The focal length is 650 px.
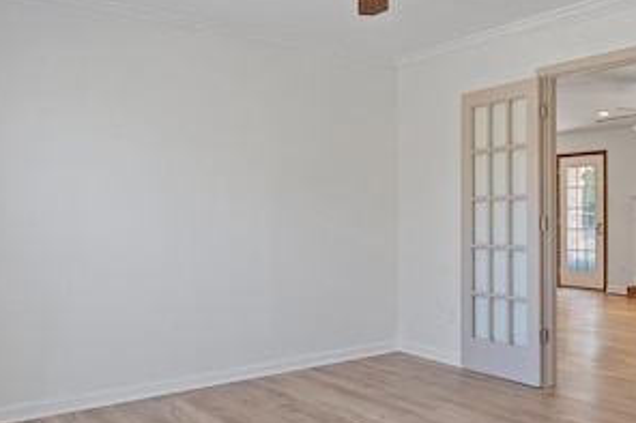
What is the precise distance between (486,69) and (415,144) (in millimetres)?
929

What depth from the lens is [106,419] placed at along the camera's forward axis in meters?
3.97

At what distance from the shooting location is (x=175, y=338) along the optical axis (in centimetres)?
451

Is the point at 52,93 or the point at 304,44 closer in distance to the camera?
the point at 52,93

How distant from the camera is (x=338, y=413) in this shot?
382 centimetres

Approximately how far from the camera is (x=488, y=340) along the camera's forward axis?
4.55 m

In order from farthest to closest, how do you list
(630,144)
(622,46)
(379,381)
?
1. (630,144)
2. (379,381)
3. (622,46)

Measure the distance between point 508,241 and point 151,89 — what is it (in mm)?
2578

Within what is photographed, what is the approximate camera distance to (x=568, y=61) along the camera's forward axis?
3.97 metres

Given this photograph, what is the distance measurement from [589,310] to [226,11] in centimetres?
556

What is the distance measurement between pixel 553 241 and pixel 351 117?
1915mm

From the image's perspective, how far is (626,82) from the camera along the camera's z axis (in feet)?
19.8

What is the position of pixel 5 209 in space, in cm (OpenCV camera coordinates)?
(-169, -1, 401)

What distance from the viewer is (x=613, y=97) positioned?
6.88 m

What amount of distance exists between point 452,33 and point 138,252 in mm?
2578

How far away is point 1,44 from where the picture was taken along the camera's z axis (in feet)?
13.1

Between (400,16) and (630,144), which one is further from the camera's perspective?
(630,144)

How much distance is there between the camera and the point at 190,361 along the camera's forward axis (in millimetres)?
4553

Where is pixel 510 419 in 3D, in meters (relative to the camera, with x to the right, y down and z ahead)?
(1.08, 1.17, 3.52)

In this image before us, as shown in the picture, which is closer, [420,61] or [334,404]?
[334,404]

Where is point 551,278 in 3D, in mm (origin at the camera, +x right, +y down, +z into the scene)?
(1575, 450, 4184)

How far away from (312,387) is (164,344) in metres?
0.99

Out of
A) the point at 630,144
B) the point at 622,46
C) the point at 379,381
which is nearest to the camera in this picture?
the point at 622,46
